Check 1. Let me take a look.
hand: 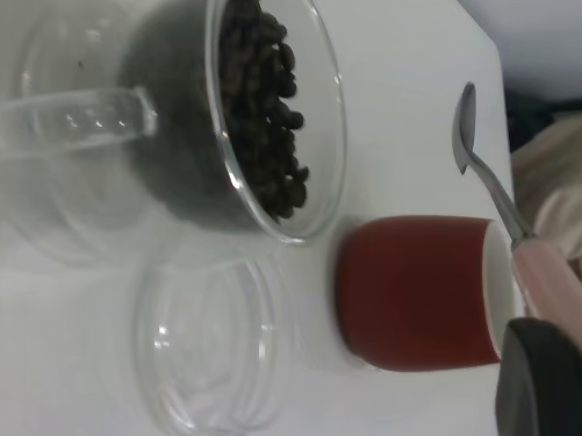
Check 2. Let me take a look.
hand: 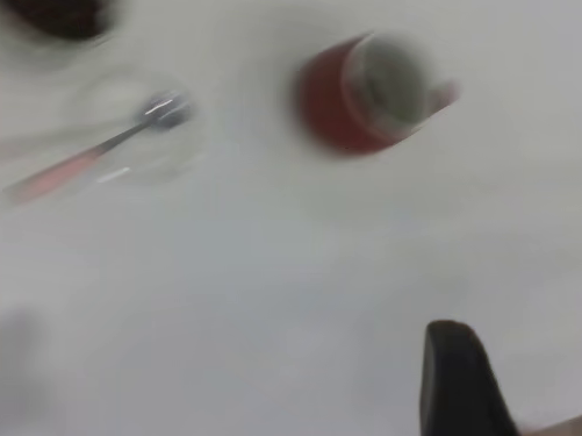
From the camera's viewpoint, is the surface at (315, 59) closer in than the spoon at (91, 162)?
No.
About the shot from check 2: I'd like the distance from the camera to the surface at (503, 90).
Maybe 68.9 centimetres.
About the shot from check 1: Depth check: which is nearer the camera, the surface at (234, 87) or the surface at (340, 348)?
Pretty sure it's the surface at (234, 87).
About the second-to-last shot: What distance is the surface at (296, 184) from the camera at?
It's roughly 23.3 centimetres from the lens.
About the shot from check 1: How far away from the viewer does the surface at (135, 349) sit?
The camera is 26.6 centimetres from the surface at (135, 349).
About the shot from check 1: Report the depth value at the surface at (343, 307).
About 41.4 centimetres.
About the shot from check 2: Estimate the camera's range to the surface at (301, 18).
The camera is 58.9 centimetres from the surface at (301, 18).
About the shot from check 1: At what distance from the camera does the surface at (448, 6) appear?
Estimated at 70.7 centimetres.
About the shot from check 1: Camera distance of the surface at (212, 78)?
18.5 centimetres, roughly.
